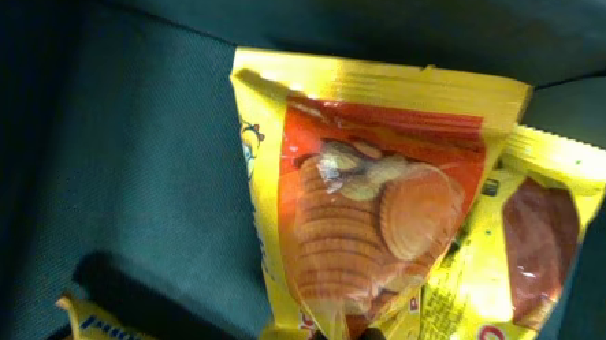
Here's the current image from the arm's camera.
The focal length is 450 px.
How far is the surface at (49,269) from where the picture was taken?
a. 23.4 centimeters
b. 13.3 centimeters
b
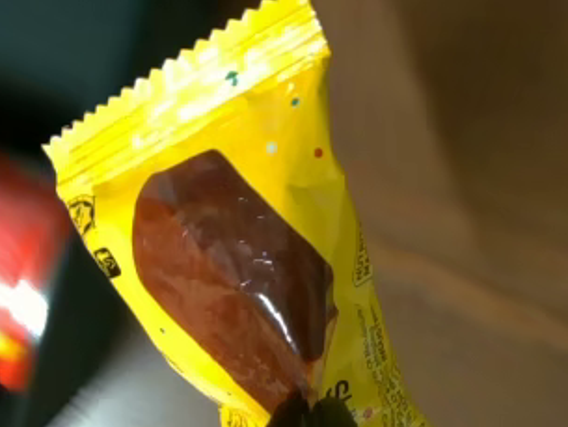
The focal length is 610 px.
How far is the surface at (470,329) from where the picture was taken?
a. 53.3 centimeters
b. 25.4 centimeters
b
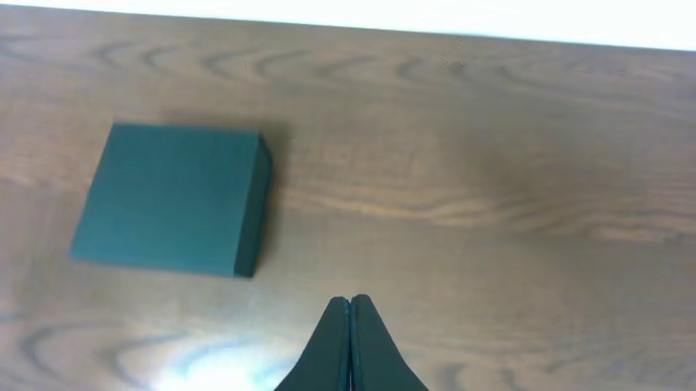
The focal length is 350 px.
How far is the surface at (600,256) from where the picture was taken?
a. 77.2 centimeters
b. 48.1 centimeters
b
